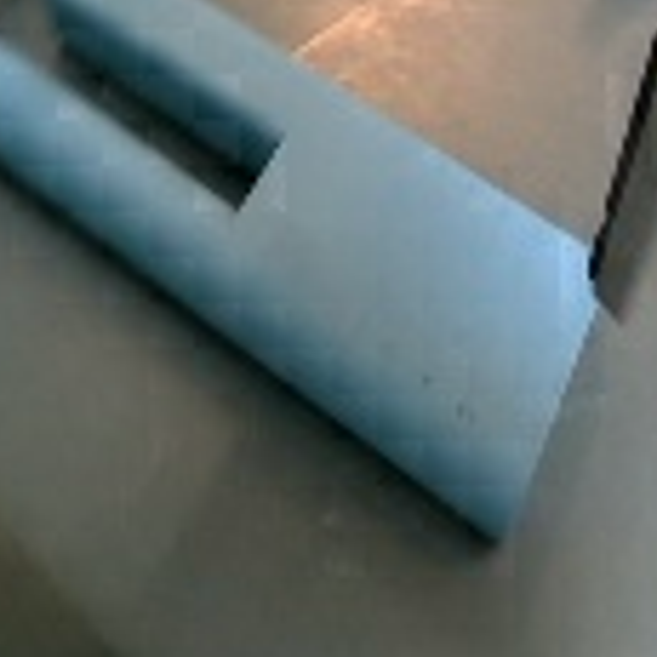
[request] Checking: how far is the point at (522, 345) from the point at (454, 174), in m?
[reply] 0.035
[request] From the point at (151, 494), how far is the point at (442, 242), in m?
[reply] 0.074
[request] Measure the point at (614, 402) to the point at (174, 614), straight line. Measure in m.
[reply] 0.102
[request] I'd like the distance from the camera to the point at (442, 242). Measure in m.
[reply] 0.194
[request] Need depth of the point at (151, 494) from the camera. Measure in m.
[reply] 0.194
[request] What's the depth of the point at (522, 345) in this frame, in m?
[reply] 0.185
